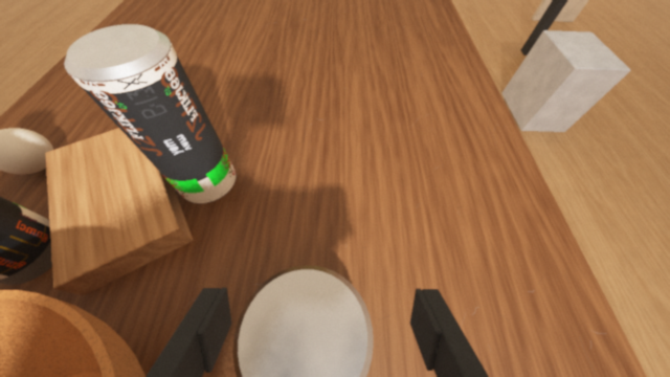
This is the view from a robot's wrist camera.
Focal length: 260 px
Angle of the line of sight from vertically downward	33 degrees
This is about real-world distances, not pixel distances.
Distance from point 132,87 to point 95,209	129 millimetres
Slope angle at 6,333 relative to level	68 degrees
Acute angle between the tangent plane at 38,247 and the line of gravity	0 degrees
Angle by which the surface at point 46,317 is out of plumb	18 degrees
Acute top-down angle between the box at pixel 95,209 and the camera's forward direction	35 degrees
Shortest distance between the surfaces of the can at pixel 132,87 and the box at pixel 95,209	4 millimetres
